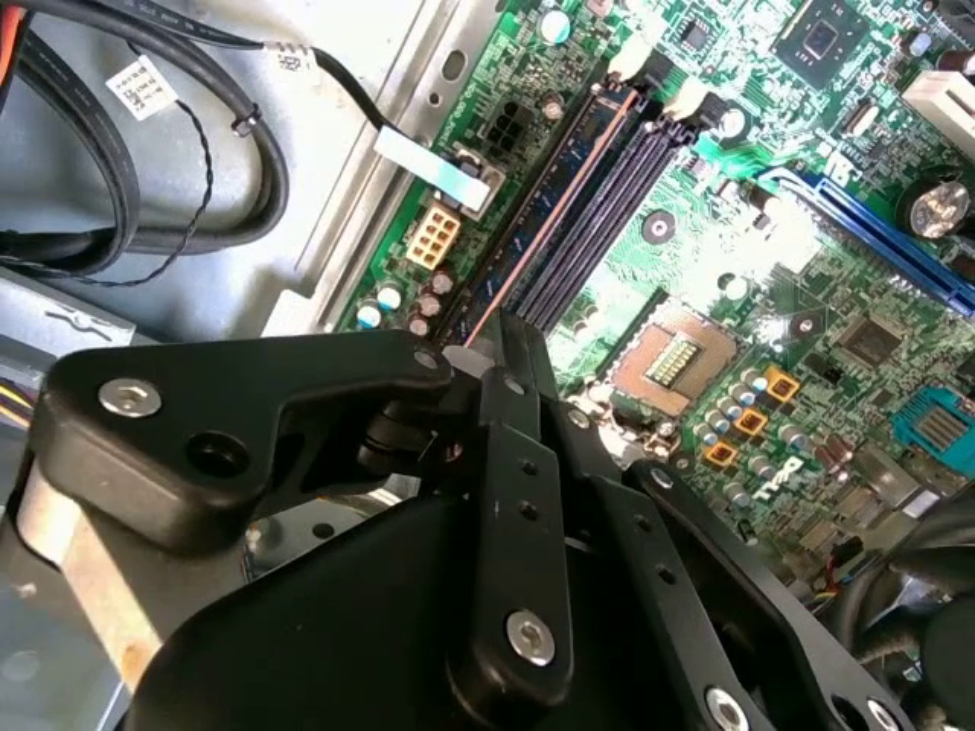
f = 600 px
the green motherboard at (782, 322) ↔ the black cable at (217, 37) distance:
0.211 meters
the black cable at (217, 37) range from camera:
0.165 meters
